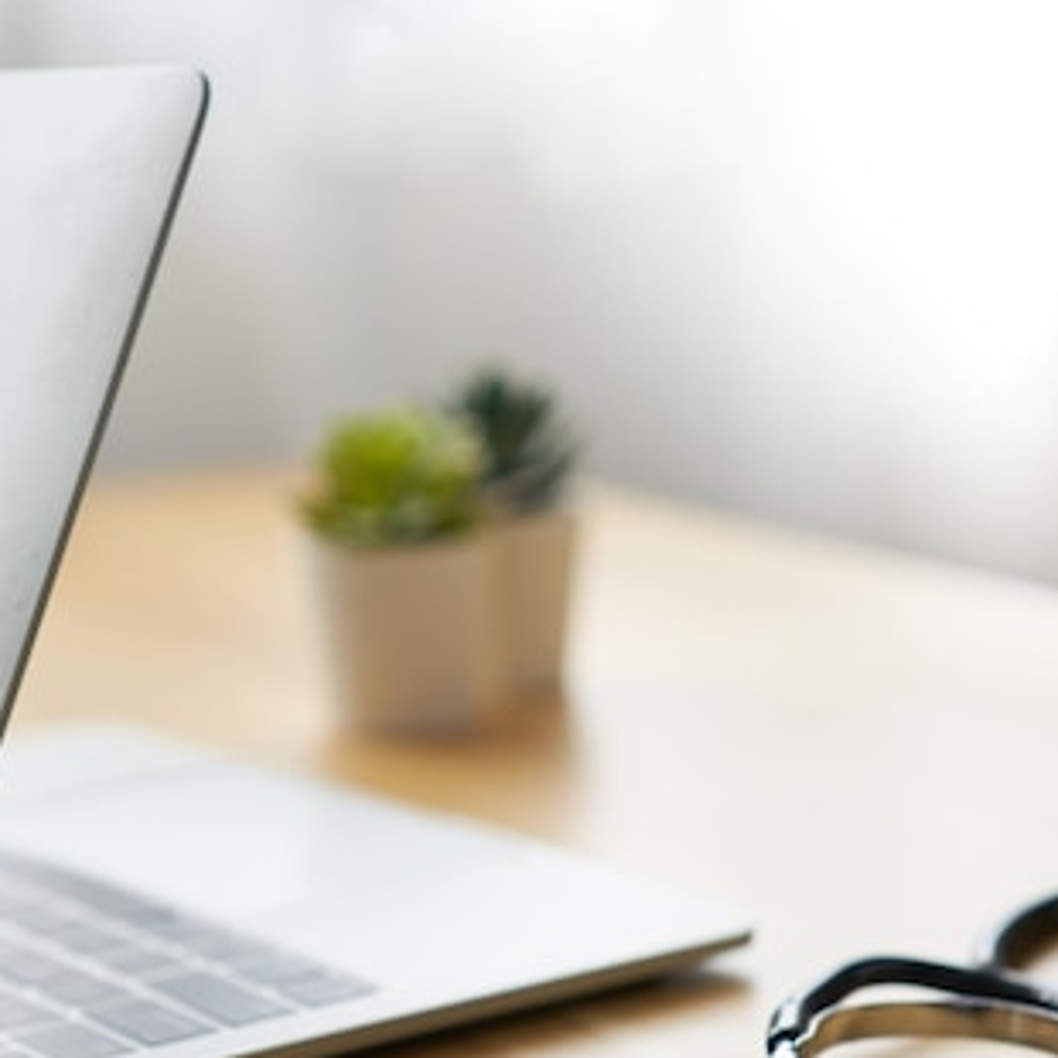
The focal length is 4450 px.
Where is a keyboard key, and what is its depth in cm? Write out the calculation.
Position in the image: (220, 998)
Edges: (151, 984), (284, 1011)
Span in the image = sqrt((284 - 151)**2 + (1011 - 984)**2) = 136 px
Actual span ~ 3.0 cm
Depth = focal length * actual span / span in the image = 4450 * 3.0 / 136 = 98.2 cm
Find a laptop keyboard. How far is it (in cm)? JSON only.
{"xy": [87, 977], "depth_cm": 100.4}
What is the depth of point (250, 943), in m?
1.031
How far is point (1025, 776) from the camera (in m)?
1.189
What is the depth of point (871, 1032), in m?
0.973
